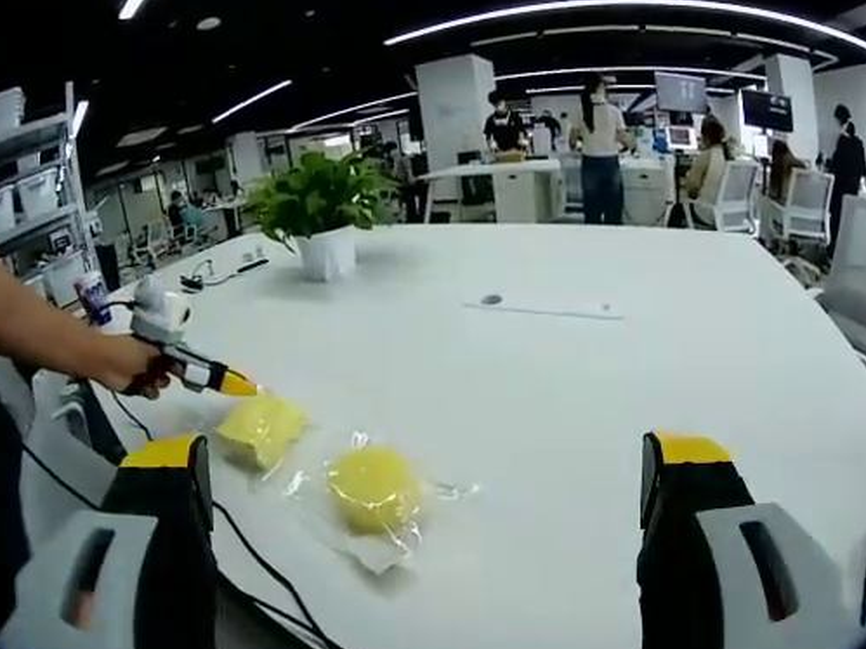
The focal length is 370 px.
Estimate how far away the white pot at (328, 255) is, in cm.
94.6
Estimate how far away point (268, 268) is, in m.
1.124
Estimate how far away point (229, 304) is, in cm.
85.2
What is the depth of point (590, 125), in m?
2.347
